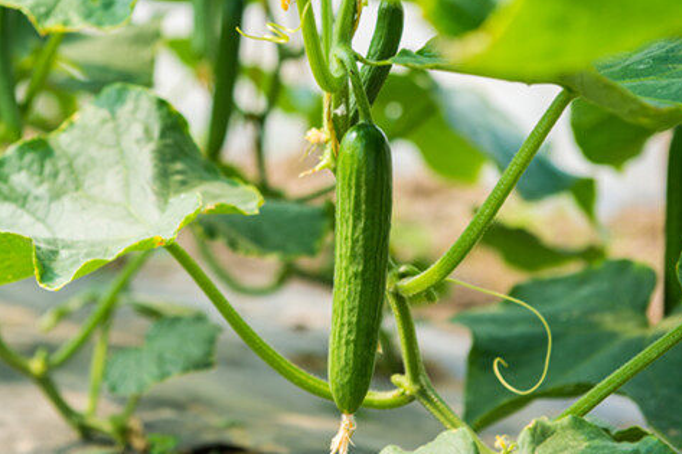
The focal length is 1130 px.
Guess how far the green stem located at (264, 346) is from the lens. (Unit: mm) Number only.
513
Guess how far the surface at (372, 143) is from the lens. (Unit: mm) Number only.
448
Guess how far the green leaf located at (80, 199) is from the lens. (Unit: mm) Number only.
592
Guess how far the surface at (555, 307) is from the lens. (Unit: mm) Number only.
689
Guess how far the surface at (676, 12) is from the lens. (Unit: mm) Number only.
330
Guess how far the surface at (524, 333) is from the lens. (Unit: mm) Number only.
678
